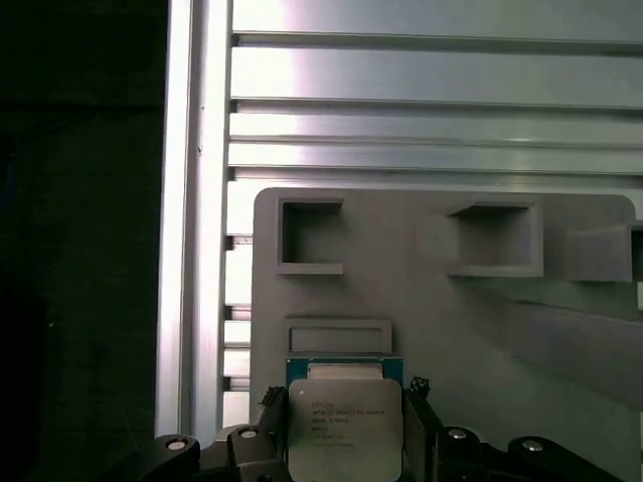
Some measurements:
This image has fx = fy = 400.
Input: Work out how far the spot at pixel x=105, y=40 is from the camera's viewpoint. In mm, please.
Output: Roughly 1089 mm.
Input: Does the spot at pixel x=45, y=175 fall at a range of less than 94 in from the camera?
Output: Yes.
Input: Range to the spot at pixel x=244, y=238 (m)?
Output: Roughly 0.232 m.
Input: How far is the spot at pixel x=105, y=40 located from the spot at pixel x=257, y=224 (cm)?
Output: Roughly 116.2 cm.
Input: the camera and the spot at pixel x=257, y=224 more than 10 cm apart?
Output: Yes.
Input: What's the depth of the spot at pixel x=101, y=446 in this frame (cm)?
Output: Roughly 103.0 cm.
